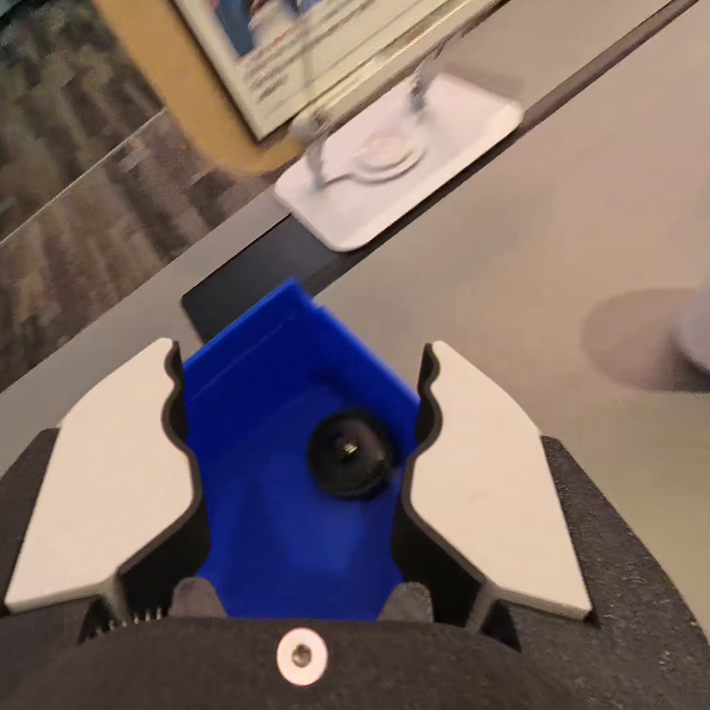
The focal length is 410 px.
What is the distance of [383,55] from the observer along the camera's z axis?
292 mm

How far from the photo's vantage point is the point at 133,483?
71 millimetres

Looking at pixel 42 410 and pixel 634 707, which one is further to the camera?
pixel 42 410

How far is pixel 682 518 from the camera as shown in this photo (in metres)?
0.252

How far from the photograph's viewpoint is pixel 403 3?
11.29 inches

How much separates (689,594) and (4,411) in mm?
619

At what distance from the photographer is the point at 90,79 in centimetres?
292.2

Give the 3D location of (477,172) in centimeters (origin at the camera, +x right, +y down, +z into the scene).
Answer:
(11.0, -17.2, 41.4)

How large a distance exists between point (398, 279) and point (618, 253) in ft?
0.532

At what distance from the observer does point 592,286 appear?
1.086 feet

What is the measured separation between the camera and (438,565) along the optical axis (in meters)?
0.069

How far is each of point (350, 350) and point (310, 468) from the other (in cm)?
10.1

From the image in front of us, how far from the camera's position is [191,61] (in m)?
0.250

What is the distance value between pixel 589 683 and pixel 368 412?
0.258m

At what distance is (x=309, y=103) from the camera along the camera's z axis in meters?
0.288

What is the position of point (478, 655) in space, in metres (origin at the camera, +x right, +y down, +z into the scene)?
(0.014, 0.036, 0.051)

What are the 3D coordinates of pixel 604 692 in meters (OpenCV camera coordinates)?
(0.030, 0.041, 0.053)

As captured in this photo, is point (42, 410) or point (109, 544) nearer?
point (109, 544)

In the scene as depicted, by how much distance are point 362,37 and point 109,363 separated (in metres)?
0.380

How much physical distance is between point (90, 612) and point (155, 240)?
6.430ft
